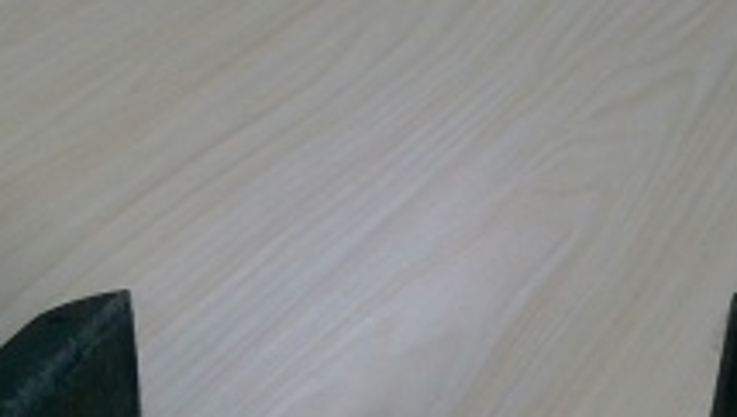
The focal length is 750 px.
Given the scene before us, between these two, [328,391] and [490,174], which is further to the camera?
[490,174]

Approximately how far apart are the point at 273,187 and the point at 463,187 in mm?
80

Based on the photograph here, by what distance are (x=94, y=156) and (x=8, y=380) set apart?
26.2 cm

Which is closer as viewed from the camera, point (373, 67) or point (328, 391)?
point (328, 391)

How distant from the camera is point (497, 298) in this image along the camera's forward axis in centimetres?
28.6

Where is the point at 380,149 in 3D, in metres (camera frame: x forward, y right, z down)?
(0.331, 0.005, -0.025)

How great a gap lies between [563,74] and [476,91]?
0.05 metres

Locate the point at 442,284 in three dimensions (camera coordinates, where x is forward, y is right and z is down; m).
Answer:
(0.288, 0.029, 0.030)

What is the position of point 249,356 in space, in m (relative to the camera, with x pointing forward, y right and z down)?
(0.263, -0.042, 0.053)

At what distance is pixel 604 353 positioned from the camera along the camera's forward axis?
0.27 metres

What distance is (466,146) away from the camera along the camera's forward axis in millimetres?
336

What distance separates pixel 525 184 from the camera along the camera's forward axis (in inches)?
12.78

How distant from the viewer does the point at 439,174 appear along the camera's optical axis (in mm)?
324

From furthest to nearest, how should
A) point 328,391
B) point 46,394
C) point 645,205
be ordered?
point 645,205 → point 328,391 → point 46,394

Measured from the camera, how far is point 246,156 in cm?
32.3

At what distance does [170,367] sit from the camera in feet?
0.85

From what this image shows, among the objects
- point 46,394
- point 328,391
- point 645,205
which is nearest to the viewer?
point 46,394

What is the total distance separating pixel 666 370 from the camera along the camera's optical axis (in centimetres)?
27.2

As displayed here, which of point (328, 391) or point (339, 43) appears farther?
point (339, 43)

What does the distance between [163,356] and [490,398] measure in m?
0.12

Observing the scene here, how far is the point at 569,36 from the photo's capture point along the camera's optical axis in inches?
15.33

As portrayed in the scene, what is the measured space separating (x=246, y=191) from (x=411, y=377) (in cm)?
10.6

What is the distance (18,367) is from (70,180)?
0.826 ft
